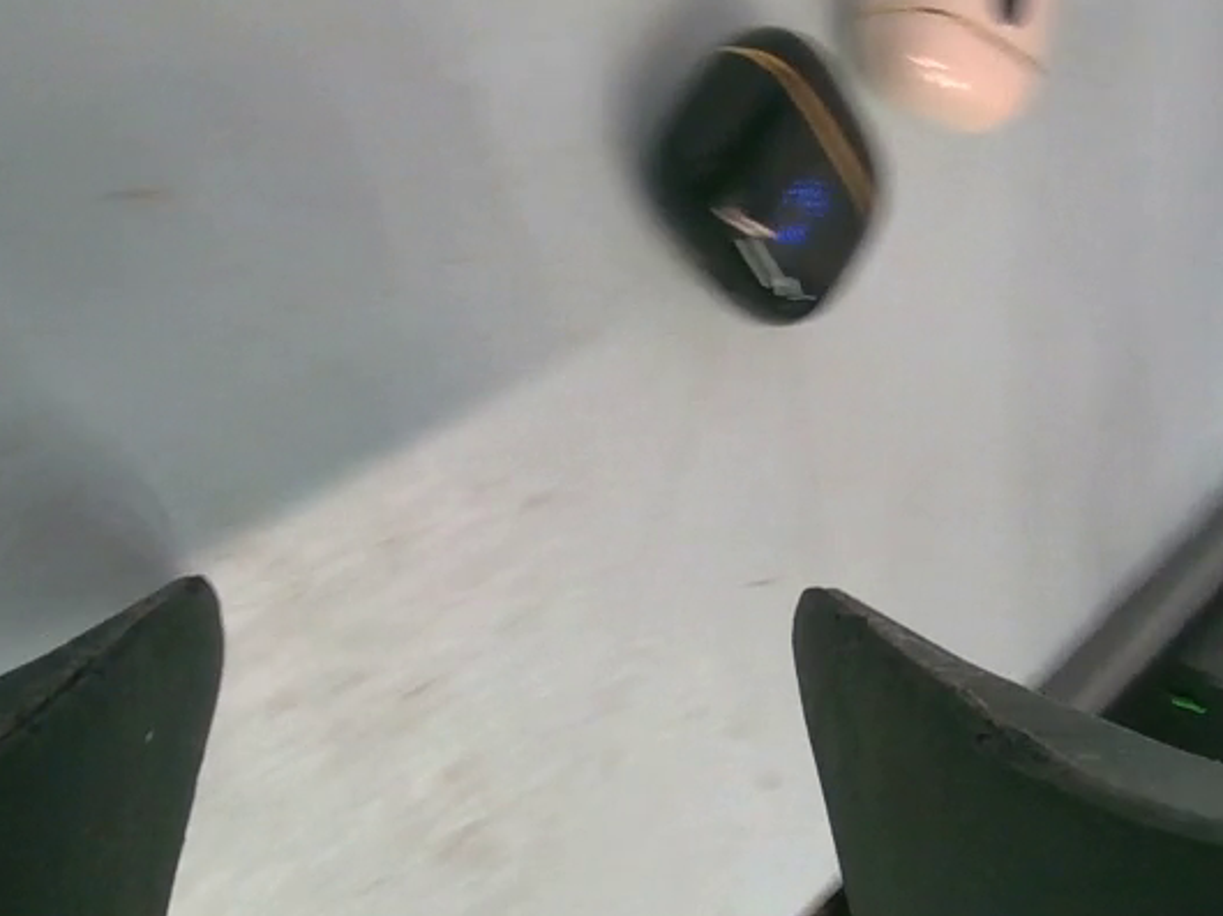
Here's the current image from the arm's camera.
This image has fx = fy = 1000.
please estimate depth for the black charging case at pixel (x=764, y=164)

Approximately 18 cm.

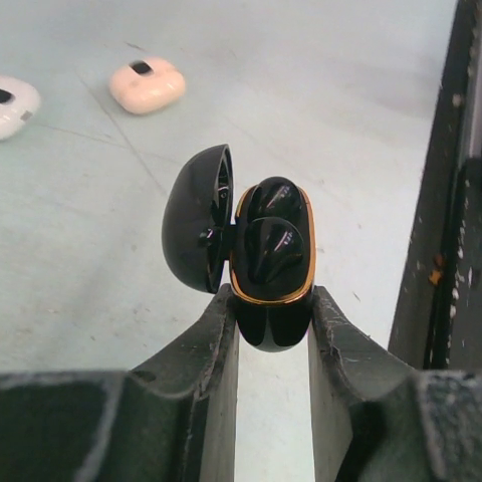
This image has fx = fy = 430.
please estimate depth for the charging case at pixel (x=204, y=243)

Approximately 10 cm.

